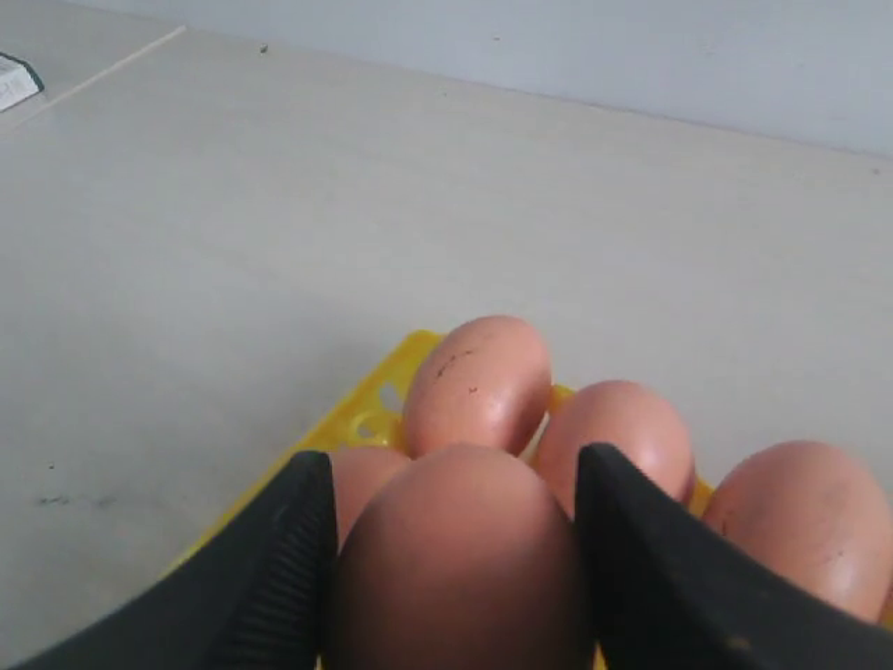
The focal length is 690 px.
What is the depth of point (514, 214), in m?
0.368
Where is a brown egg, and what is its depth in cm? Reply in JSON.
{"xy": [461, 571], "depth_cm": 9.5}
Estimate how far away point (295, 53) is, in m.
0.555
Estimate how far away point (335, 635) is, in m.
0.099
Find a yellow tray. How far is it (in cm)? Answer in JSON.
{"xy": [364, 418], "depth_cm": 22.8}
